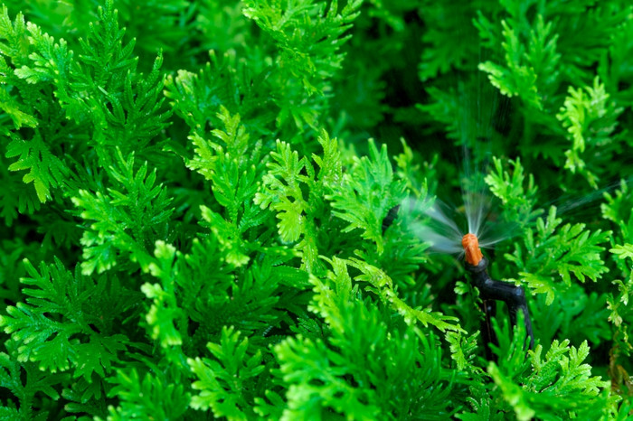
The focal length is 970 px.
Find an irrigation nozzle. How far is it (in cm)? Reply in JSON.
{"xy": [494, 294], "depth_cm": 56.0}
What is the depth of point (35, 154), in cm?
56.3
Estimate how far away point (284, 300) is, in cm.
55.8
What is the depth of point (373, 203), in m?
0.560
